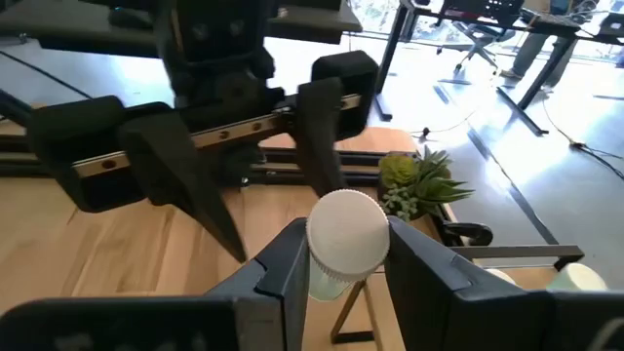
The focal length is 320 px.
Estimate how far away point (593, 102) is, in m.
3.251
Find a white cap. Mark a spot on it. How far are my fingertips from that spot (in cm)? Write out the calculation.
Where the fingertips would meet: at (348, 230), depth: about 10.9 cm
White cap: at (347, 228), depth: about 9.5 cm
Forward = object depth - fingertip depth = 9.5 - 10.9 = -1.4 cm
Right of the fingertips: about -0.2 cm
Down from the fingertips: about -0.3 cm
Total distance = sqrt(forward^2 + right^2 + down^2) = sqrt((-1.4)^2 + (-0.2)^2 + (-0.3)^2) = 1.4 cm
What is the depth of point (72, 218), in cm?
42.0
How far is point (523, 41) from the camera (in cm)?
319.4
